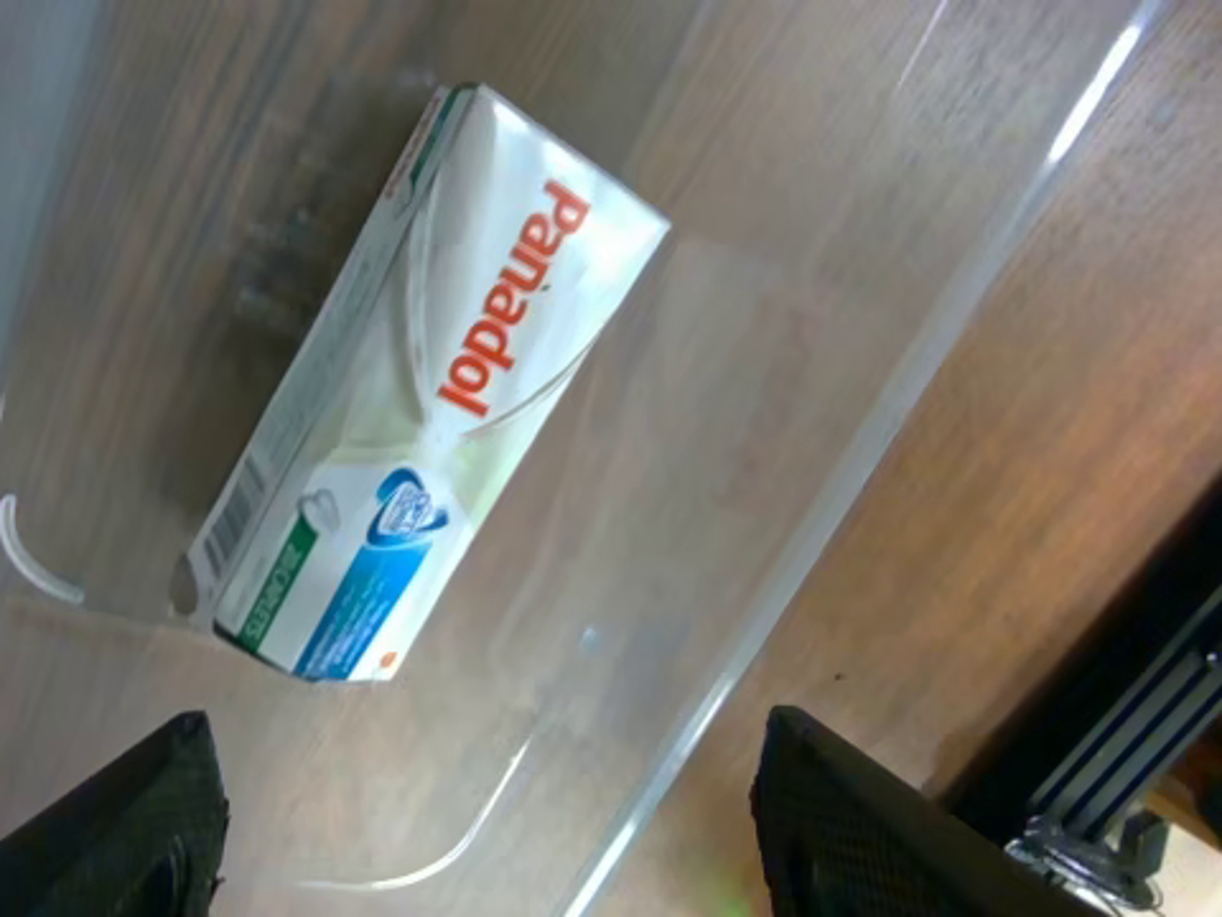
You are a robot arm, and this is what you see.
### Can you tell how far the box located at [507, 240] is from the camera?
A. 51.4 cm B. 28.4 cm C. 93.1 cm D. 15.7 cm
D.

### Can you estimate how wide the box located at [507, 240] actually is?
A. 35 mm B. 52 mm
B.

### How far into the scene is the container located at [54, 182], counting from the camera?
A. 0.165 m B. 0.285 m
A.

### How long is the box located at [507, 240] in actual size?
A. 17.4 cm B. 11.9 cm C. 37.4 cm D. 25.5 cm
B.

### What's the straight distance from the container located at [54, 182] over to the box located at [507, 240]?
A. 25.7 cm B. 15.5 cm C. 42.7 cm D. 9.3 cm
D.

